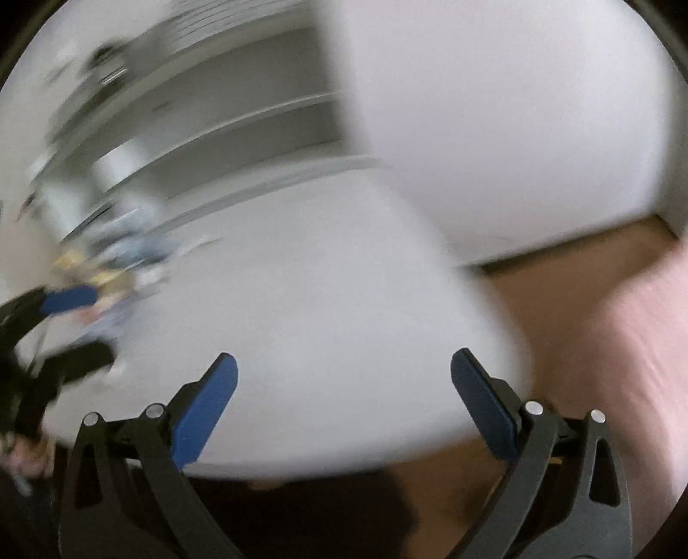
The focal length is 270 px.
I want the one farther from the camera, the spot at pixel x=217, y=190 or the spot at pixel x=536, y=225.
The spot at pixel x=536, y=225.
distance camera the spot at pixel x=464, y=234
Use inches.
About 33.6 inches.
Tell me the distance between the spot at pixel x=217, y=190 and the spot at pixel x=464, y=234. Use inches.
About 30.6 inches.
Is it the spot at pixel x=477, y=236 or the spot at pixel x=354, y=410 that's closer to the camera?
The spot at pixel x=354, y=410.
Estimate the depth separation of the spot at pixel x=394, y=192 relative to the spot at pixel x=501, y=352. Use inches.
About 6.5 inches.
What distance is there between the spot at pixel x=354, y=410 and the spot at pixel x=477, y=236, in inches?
About 35.5 inches.
